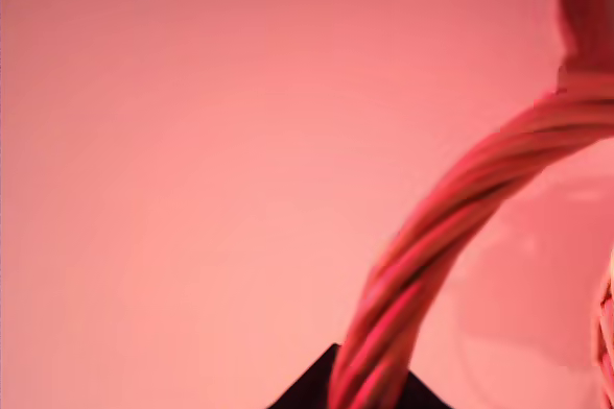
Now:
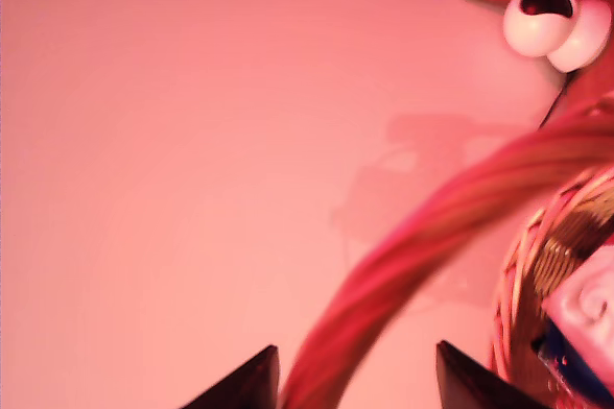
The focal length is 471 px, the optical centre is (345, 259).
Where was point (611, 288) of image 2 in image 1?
out of view
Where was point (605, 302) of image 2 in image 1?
out of view
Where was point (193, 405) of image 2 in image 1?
on the gripper
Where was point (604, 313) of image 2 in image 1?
out of view
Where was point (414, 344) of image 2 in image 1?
out of view
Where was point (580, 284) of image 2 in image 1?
out of view
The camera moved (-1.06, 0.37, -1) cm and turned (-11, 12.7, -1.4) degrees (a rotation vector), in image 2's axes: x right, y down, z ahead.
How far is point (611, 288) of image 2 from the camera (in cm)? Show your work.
Same point in image 1: out of view, so can't triangulate
Estimated depth ≈ 22.4 cm
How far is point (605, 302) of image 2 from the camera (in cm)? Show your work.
Same point in image 1: out of view, so can't triangulate
Estimated depth ≈ 22.6 cm
